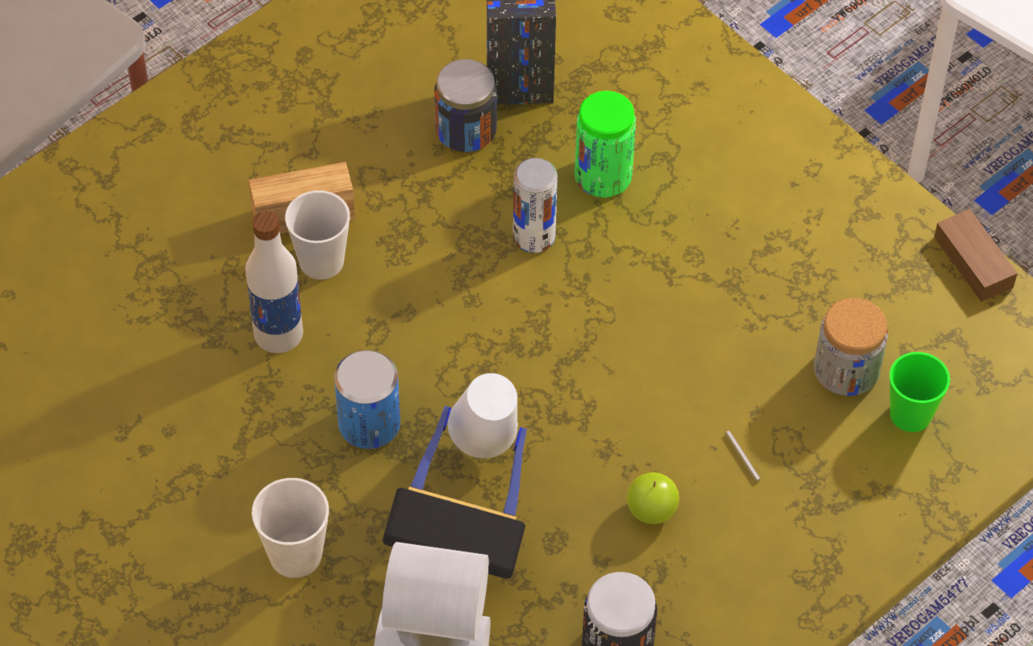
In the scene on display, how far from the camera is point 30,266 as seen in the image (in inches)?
133.90

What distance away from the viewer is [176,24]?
469.1 centimetres

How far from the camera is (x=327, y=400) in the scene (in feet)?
10.812

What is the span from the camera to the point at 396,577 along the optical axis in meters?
2.829

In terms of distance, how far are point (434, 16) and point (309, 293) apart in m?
0.468

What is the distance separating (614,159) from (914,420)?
49.5 centimetres

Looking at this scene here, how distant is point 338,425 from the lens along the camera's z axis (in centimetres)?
326.5

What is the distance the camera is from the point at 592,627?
302.7 centimetres

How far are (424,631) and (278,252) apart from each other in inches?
21.90

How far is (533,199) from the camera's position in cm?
331.9

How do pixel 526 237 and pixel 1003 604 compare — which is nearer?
pixel 526 237

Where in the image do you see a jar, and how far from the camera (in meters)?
[466,105], 3.423 meters

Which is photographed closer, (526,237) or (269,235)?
(269,235)

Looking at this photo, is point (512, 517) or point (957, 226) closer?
point (512, 517)

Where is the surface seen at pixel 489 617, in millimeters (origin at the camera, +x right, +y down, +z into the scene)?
(-30, 322, 3007)

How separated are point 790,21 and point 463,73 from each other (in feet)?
4.539

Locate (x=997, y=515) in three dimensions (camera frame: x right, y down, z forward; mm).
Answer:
(567, 227, 3235)

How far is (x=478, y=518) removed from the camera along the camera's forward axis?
122.61 inches
